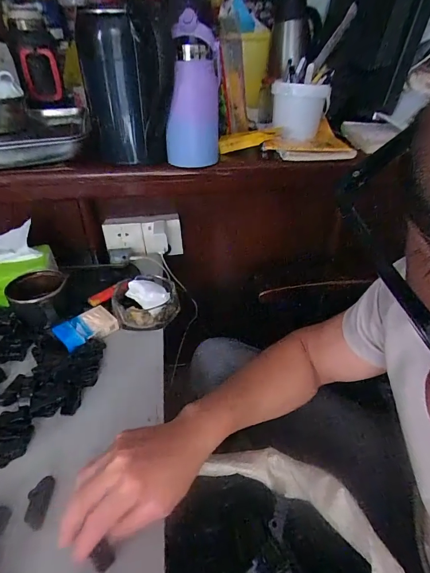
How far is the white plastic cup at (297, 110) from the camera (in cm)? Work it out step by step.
Edge pixels: (301, 83), (301, 141)
Real span ~ 12.2 cm
Span in pixels = 141 - 83 = 58 px
Focal length ~ 340 px
Distance from the camera = focal length * real span / span in pixels = 340 * 12.2 / 58 = 71.5 cm
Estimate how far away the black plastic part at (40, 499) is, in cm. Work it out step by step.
Edge pixels: (50, 475), (32, 529)
Real span ~ 6.1 cm
Span in pixels = sqrt((50 - 32)**2 + (529 - 475)**2) = 57 px
Distance from the camera = focal length * real span / span in pixels = 340 * 6.1 / 57 = 36.4 cm
